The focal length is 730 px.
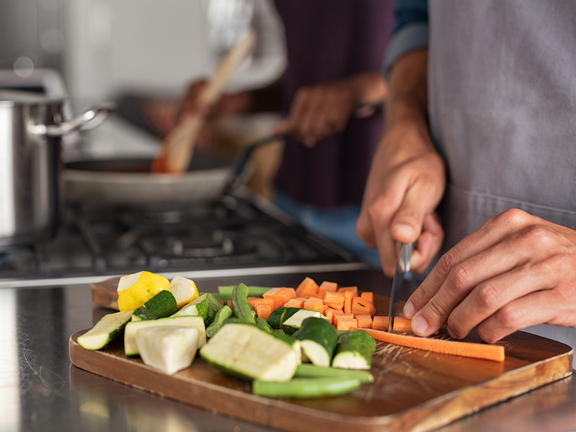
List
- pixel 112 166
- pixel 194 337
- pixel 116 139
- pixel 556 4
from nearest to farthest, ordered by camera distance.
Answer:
1. pixel 194 337
2. pixel 556 4
3. pixel 112 166
4. pixel 116 139

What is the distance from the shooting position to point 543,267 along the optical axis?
0.76 metres

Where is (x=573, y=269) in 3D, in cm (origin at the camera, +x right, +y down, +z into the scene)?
(30, 6, 78)

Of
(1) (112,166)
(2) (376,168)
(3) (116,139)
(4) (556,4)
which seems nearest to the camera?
(4) (556,4)

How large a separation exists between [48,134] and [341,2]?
3.40 ft

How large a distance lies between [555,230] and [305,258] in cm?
56

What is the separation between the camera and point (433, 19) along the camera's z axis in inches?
48.0

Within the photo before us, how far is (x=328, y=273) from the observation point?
124 cm

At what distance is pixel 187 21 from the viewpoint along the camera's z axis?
5.44 m

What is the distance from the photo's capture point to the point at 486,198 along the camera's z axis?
3.72 ft

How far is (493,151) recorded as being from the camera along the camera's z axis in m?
1.11

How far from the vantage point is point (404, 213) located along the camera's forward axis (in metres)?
1.08

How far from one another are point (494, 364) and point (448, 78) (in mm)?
571

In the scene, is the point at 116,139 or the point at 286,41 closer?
the point at 286,41

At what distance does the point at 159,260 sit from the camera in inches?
48.6

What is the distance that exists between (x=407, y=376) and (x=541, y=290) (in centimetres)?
18

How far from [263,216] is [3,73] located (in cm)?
136

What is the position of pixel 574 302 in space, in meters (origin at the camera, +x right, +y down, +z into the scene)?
(0.31, 0.09, 0.78)

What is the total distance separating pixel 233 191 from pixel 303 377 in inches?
41.6

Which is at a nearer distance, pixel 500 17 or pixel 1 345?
pixel 1 345

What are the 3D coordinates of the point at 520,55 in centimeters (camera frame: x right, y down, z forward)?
(34, -23, 106)

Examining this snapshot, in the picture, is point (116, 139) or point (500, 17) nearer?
point (500, 17)

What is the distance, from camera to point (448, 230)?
1.23 meters
